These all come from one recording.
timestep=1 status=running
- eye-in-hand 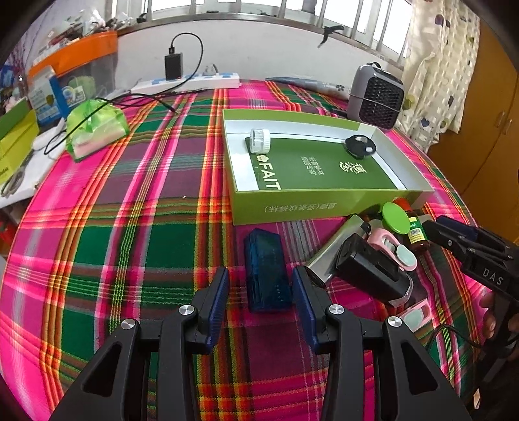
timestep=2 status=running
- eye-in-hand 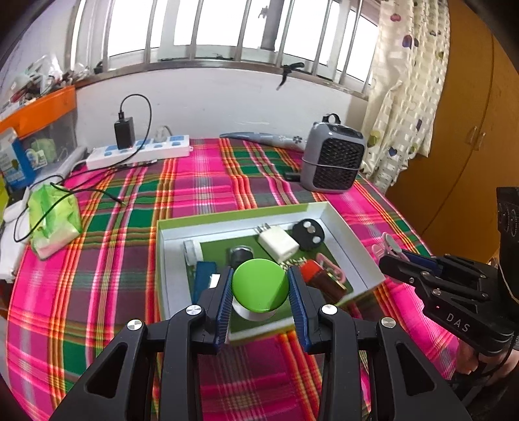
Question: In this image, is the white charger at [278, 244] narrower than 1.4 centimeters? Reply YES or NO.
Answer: NO

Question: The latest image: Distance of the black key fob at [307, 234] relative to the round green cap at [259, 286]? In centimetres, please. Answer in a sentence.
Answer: The distance from the round green cap at [259, 286] to the black key fob at [307, 234] is 16.2 centimeters.

